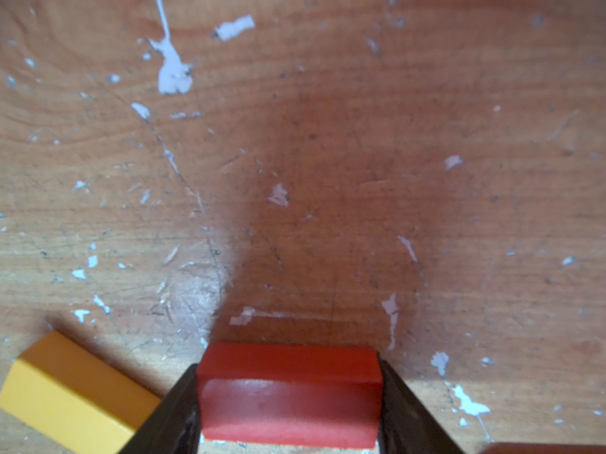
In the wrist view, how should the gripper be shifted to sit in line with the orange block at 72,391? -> The gripper is lined up with the orange block at 72,391 once it moves 3.1 inches to the left and 0.2 inches down.
